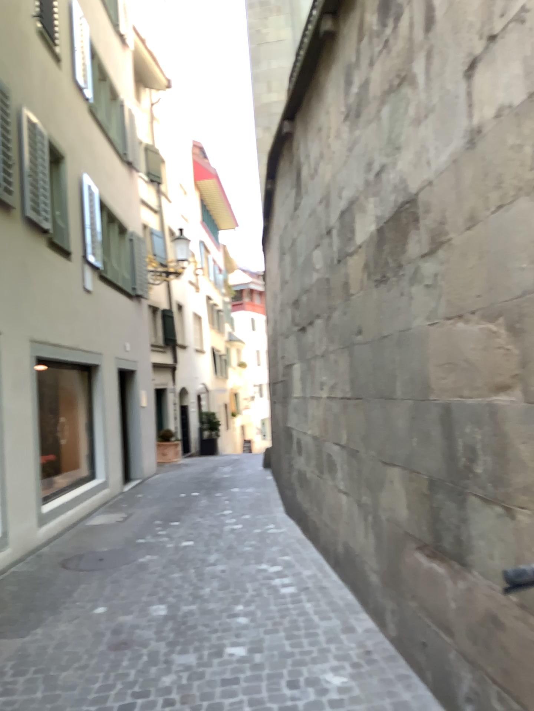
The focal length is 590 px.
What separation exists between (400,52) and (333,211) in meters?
1.45

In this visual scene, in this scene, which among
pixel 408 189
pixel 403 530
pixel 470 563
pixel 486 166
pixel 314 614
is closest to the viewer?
pixel 486 166

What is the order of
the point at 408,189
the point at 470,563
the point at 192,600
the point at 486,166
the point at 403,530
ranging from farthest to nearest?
1. the point at 192,600
2. the point at 403,530
3. the point at 408,189
4. the point at 470,563
5. the point at 486,166

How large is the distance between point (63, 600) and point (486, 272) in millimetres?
3948

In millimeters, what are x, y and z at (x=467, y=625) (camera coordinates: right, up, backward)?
(801, -1093, -2359)

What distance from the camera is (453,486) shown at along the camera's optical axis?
2469 millimetres

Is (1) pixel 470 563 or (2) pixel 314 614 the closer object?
(1) pixel 470 563

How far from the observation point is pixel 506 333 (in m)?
2.03

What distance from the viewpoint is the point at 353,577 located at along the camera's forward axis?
4.02m

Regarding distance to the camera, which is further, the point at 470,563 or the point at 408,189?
the point at 408,189

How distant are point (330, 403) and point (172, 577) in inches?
75.4

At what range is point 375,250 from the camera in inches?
134

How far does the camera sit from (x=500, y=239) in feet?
6.70

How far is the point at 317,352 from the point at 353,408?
41.9 inches

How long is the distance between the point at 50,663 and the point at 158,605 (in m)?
0.87

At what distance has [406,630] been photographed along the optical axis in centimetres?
301

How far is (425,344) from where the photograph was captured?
2725 mm

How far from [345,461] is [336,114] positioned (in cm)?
249

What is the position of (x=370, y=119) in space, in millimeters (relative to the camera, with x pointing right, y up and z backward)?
(593, 1364, -3414)

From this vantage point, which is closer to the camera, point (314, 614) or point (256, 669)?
point (256, 669)

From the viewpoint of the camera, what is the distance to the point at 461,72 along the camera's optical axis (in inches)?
90.4

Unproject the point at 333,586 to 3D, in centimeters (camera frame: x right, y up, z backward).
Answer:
(47, -167, -421)

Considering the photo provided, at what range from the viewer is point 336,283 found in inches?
168
